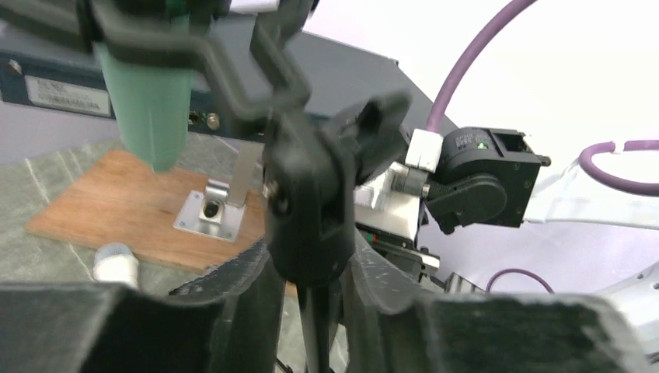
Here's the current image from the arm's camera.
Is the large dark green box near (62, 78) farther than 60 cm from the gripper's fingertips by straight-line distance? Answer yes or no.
No.
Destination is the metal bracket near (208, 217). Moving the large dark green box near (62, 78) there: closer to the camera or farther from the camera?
farther
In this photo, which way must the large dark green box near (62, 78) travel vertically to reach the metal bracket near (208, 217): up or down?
down
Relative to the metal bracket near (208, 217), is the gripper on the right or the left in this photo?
right
